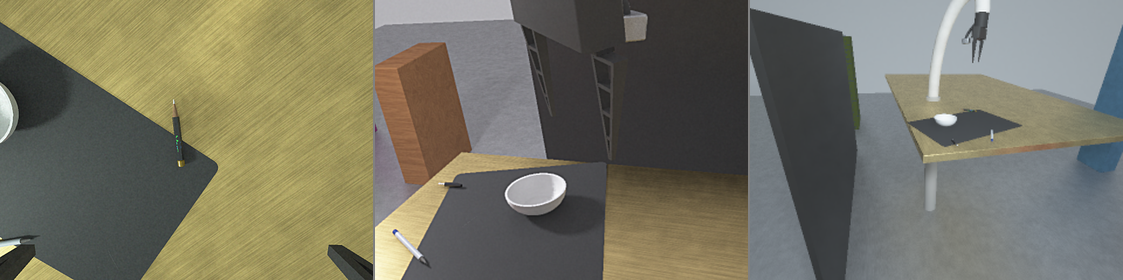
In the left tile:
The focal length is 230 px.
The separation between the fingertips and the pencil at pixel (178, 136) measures 23.2 centimeters.
